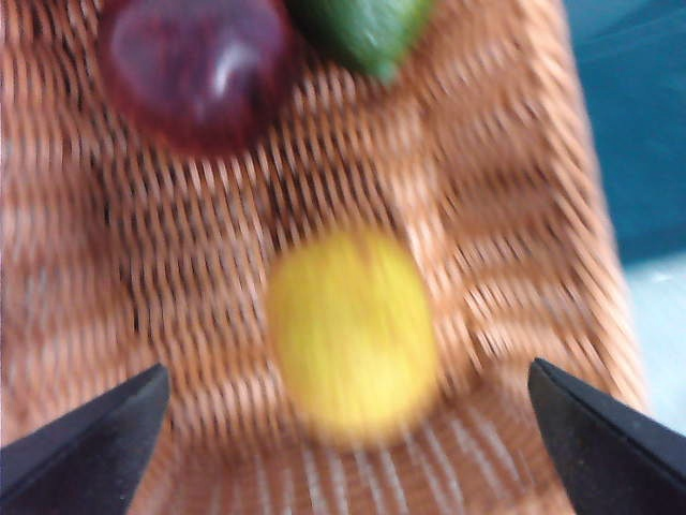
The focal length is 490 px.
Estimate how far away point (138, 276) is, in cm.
19.1
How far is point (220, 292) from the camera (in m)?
0.195
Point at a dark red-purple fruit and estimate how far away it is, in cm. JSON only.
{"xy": [198, 70], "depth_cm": 13.8}
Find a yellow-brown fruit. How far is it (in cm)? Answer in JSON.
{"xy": [353, 334], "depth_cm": 15.4}
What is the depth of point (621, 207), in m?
0.213
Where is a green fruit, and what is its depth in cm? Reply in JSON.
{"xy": [364, 26], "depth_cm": 15.5}
